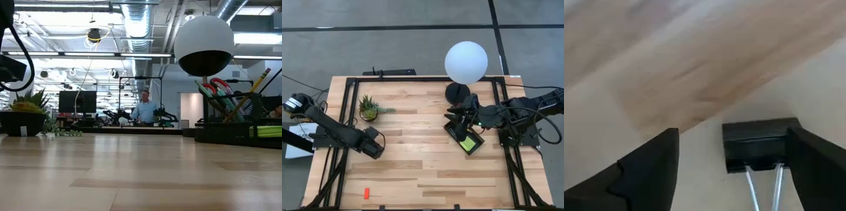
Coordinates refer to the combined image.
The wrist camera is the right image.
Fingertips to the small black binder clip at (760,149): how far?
Looks like 10 millimeters.
